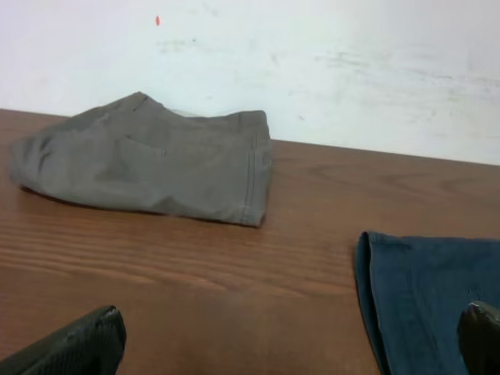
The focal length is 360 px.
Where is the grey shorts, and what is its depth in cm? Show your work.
Position in the image: (148, 159)
Edges: (22, 138), (272, 168)
Span in pixels = sqrt((272 - 22)^2 + (168 - 138)^2) = 252 px
Physical span: about 28.8 cm
Distance = focal length * physical span / span in pixels = 360 * 28.8 / 252 = 41.1 cm
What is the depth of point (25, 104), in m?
0.576
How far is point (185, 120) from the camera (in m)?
0.527
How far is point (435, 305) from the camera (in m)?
0.316
